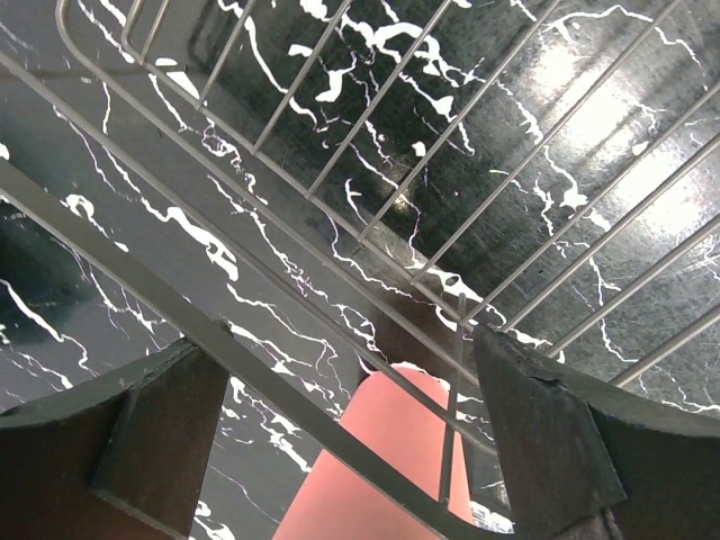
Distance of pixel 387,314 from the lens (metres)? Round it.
0.23 metres

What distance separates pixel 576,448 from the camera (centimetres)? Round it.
8 centimetres

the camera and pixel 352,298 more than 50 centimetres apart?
no

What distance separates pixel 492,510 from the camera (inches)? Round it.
11 inches

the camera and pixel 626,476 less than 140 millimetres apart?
yes

